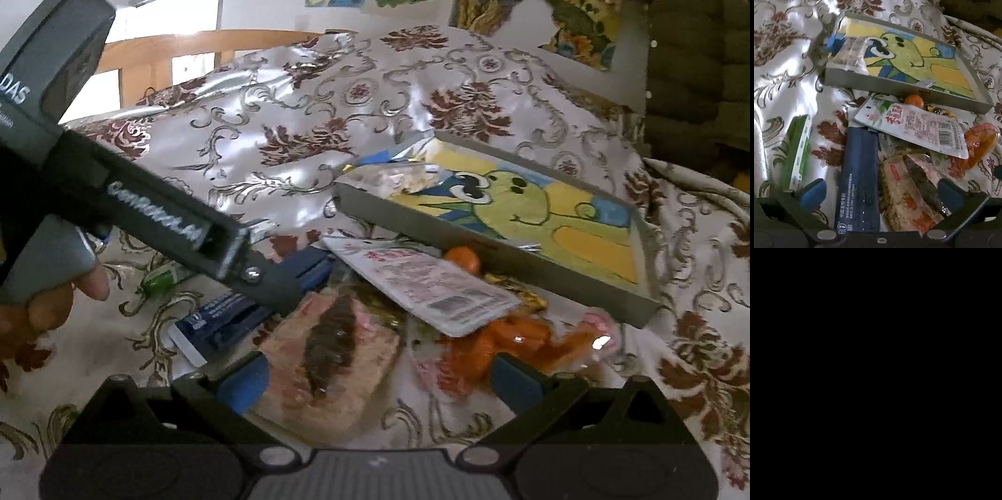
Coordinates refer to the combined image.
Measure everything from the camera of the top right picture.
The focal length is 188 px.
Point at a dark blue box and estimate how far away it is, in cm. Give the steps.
Pixel: (858, 178)
Edges: (838, 180), (878, 179)
Span in pixels = sqrt((878 - 838)^2 + (180 - 179)^2) = 40 px
True span ≈ 4.1 cm
Depth = focal length * true span / span in pixels = 188 * 4.1 / 40 = 19.3 cm
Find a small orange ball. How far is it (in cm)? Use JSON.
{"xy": [913, 100], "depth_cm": 30.2}
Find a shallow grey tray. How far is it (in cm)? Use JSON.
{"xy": [905, 85], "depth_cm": 29.4}
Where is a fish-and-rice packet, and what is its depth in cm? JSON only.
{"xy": [905, 196], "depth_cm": 18.7}
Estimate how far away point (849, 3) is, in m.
0.414
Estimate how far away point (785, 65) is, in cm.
22.9
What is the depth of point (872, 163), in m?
0.199
